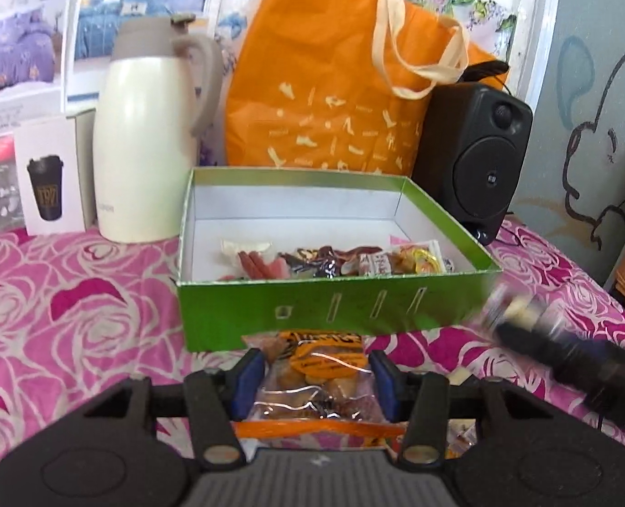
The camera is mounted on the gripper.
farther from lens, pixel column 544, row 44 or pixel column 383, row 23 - pixel column 544, row 44
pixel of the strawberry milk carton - not in this picture
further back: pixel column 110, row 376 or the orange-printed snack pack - pixel column 110, row 376
